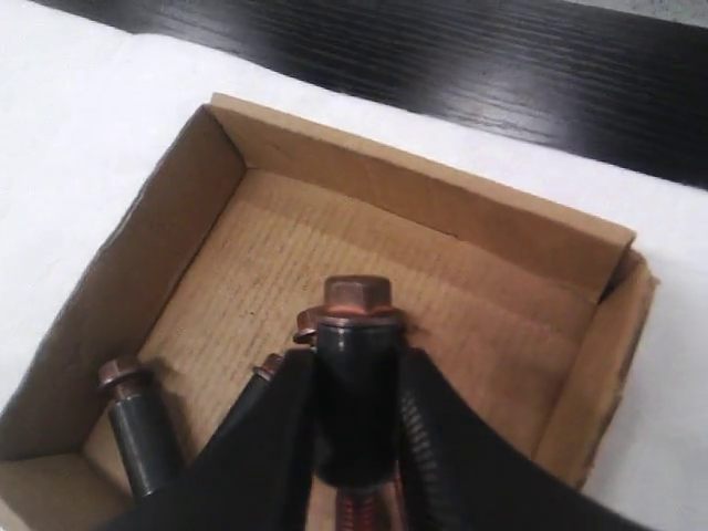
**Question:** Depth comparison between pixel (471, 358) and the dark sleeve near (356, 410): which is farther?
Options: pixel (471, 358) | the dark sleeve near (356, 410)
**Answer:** pixel (471, 358)

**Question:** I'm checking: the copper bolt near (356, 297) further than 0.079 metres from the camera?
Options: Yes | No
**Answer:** Yes

